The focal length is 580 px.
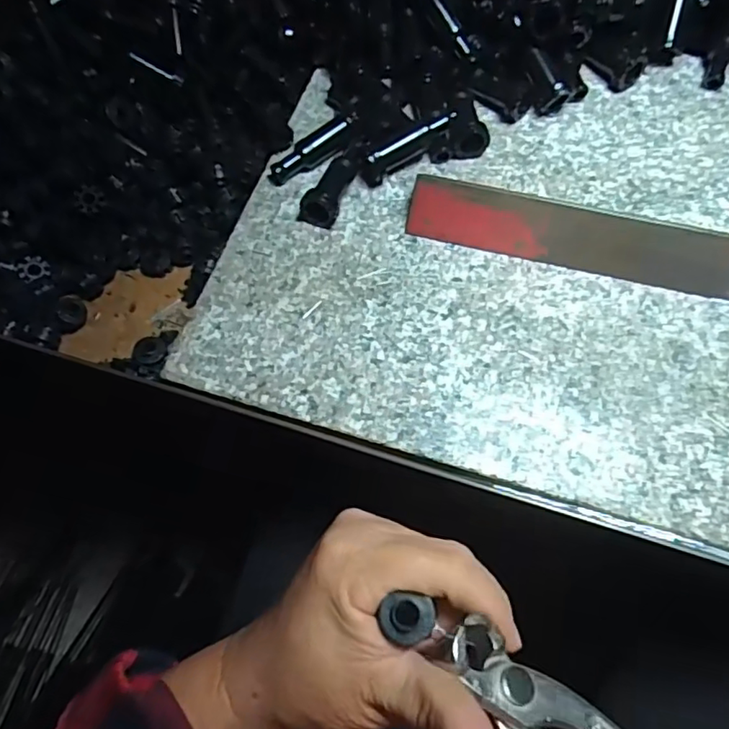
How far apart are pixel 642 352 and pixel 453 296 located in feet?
0.364

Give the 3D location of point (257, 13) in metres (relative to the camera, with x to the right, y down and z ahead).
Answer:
(-0.077, -0.254, 0.418)

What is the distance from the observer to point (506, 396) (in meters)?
0.316

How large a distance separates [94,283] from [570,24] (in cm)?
35.8

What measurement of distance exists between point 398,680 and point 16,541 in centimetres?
108.6

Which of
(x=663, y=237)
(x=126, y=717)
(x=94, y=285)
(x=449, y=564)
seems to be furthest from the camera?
(x=94, y=285)

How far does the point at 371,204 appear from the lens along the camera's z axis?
14.79 inches

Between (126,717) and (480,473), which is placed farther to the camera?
(480,473)

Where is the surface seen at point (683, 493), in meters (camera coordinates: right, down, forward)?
(0.161, 0.065, 0.292)

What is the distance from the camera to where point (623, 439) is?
0.304m

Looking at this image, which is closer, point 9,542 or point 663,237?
point 663,237

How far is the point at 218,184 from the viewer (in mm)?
382

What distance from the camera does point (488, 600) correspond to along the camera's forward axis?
0.653ft

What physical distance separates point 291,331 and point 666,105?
313 mm

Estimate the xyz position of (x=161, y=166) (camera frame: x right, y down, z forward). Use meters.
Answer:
(-0.139, -0.135, 0.395)

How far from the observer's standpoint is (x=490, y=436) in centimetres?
30.7

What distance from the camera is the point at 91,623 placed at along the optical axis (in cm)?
101.2

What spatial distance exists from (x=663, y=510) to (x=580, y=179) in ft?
0.708

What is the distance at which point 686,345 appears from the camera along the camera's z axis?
1.072 feet

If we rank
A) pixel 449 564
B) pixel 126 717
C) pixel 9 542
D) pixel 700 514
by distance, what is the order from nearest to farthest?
pixel 449 564 → pixel 126 717 → pixel 700 514 → pixel 9 542

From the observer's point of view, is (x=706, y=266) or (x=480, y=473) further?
(x=706, y=266)

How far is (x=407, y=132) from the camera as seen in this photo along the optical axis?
0.373m
